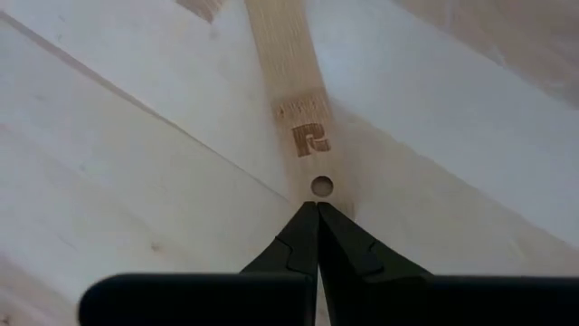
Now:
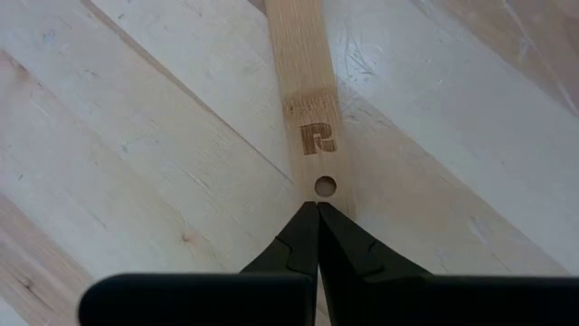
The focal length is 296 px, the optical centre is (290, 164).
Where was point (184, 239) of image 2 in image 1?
[154, 247]
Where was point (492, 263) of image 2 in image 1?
[454, 221]
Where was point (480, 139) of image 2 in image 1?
[423, 104]
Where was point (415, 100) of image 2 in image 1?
[355, 75]
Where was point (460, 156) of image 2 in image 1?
[406, 123]
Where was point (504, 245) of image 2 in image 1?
[462, 203]
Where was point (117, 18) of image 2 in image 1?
[56, 40]
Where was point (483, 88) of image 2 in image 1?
[417, 54]
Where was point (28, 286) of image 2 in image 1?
[6, 320]
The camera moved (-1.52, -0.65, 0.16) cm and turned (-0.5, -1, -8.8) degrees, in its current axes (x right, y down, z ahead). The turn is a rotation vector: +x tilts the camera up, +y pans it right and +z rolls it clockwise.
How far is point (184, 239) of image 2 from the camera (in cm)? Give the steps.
Match in image 1: (154, 247)
Lens distortion: small
Without the rotation = (154, 247) rotated by (0.5, 1, 8.8) degrees = (150, 222)
Shift in x = 150 - 184 = -34 px
Pixels from centre = 150 - 290 = -140 px
Depth = (focal length * move right - pixels from centre * move ahead) / shift = (296 * (-1.52) - (-140) * 0.16) / (-34) = (-449.92 - (-22.4)) / (-34) = -427.52 / (-34) = 12.6 cm
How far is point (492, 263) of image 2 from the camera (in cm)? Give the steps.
Match in image 1: (454, 221)
Lens distortion: small
Without the rotation = (454, 221) rotated by (0.5, 1, 8.8) degrees = (450, 244)
Shift in x = 450 - 492 = -42 px
Pixels from centre = 450 - 290 = 160 px
Depth = (focal length * move right - pixels from centre * move ahead) / shift = (296 * (-1.52) - 160 * 0.16) / (-42) = (-449.92 - 25.6) / (-42) = -475.52 / (-42) = 11.3 cm
